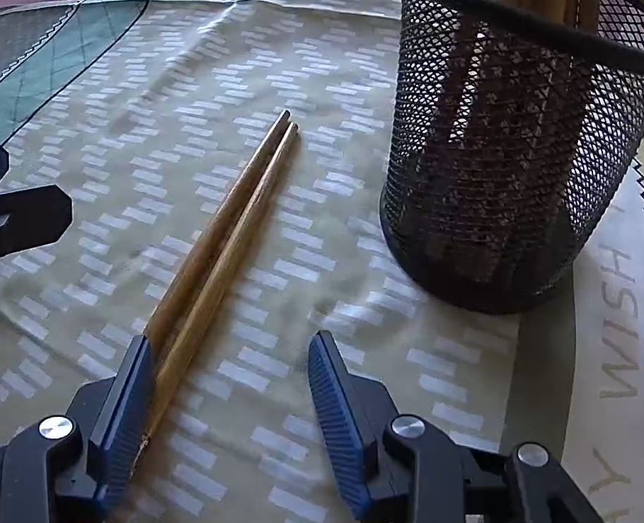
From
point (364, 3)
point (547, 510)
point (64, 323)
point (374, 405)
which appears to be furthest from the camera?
point (364, 3)

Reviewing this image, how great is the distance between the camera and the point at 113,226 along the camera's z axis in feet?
0.520

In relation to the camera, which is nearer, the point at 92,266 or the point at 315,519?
the point at 315,519

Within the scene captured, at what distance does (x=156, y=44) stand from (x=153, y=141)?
0.106 m

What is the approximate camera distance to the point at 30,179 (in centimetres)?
17.5

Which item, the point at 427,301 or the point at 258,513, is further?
the point at 427,301

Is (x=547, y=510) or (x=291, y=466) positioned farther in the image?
(x=291, y=466)

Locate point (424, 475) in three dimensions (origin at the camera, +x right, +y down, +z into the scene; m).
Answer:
(0.020, 0.038, 0.070)

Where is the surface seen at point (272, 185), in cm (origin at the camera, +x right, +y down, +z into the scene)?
(-1.9, -3.0, 16.8)

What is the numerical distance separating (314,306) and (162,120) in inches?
5.02

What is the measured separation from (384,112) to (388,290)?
9.8 centimetres

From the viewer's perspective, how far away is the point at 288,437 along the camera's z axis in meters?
0.115

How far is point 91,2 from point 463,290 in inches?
14.40

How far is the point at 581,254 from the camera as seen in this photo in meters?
0.152

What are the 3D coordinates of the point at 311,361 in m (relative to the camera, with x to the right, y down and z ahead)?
(-0.002, 0.029, 0.123)

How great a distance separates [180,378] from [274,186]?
8.4 centimetres

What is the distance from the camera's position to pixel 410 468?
7.6cm

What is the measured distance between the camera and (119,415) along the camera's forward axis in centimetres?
8.2

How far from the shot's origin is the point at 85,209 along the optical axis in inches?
6.46

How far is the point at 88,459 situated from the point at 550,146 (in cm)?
11.6

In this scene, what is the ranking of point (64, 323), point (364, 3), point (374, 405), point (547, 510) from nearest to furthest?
1. point (547, 510)
2. point (374, 405)
3. point (64, 323)
4. point (364, 3)

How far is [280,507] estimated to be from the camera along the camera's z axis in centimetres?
10.3

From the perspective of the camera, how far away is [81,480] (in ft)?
0.205
